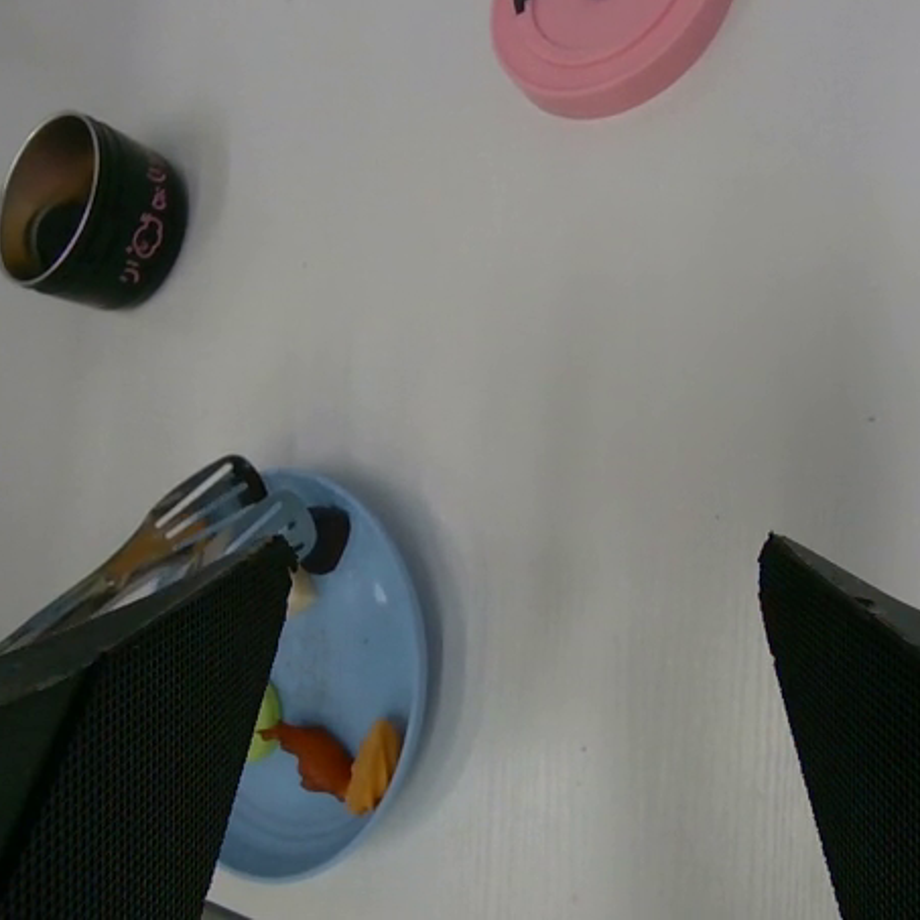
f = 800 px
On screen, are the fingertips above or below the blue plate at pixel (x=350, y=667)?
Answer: In the image, the fingertips are above the blue plate at pixel (x=350, y=667).
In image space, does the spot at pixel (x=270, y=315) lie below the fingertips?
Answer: No.
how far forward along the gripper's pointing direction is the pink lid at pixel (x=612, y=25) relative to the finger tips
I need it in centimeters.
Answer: The pink lid at pixel (x=612, y=25) is 30.0 centimeters ahead.
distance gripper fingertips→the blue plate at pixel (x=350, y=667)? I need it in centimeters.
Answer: About 27.9 centimeters.
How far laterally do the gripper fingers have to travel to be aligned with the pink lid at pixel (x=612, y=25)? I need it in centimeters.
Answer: For the pink lid at pixel (x=612, y=25): 3.9 centimeters to the right.
